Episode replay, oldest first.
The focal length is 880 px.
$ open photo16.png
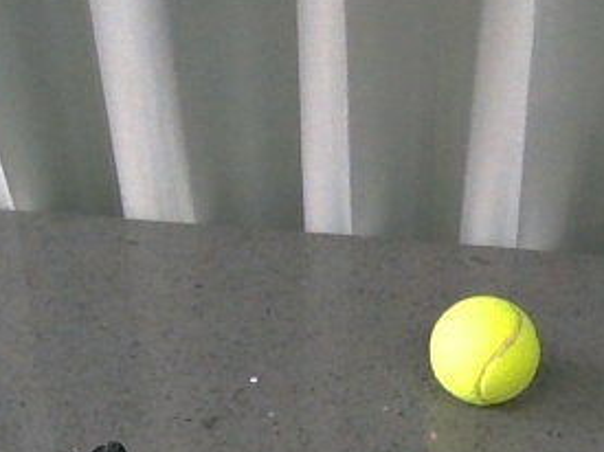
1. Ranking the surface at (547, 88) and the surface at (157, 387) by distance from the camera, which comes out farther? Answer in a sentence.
Given the surface at (547, 88) and the surface at (157, 387), the farther one from the lens is the surface at (547, 88).
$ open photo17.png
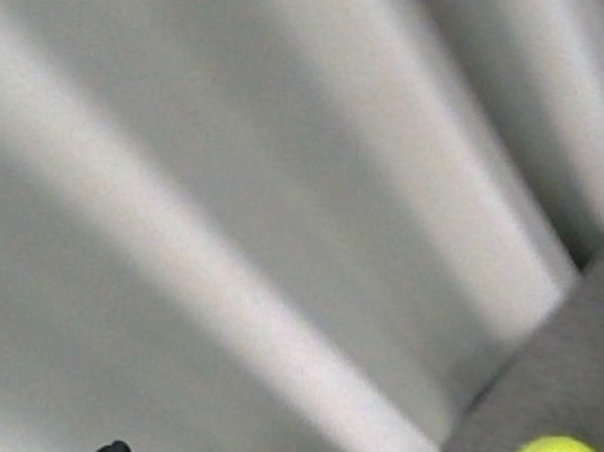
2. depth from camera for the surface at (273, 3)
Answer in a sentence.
Seen from the camera, the surface at (273, 3) lies at a depth of 487 mm.
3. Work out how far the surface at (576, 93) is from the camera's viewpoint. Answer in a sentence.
Relative to the camera, the surface at (576, 93) sits at a depth of 614 mm.
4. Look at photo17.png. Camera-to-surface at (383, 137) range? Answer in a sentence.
As far as I can tell, the surface at (383, 137) is 556 mm from the camera.
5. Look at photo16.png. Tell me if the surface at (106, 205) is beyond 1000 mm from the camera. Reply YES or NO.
NO
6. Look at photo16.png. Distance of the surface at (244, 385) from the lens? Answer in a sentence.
The surface at (244, 385) lies at roughly 549 mm from the camera.
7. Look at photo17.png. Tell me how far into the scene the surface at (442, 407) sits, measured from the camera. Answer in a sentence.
Relative to the camera, the surface at (442, 407) sits at a depth of 686 mm.
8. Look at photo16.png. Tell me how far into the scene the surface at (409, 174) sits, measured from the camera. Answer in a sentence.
Relative to the camera, the surface at (409, 174) sits at a depth of 715 mm.
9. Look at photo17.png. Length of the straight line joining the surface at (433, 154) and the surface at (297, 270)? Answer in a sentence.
The actual distance between the surface at (433, 154) and the surface at (297, 270) is close to 117 mm.
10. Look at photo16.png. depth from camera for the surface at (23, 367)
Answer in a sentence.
Seen from the camera, the surface at (23, 367) lies at a depth of 570 mm.
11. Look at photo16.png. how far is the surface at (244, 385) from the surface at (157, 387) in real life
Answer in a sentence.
The distance from the surface at (157, 387) to the surface at (244, 385) is 54 mm.
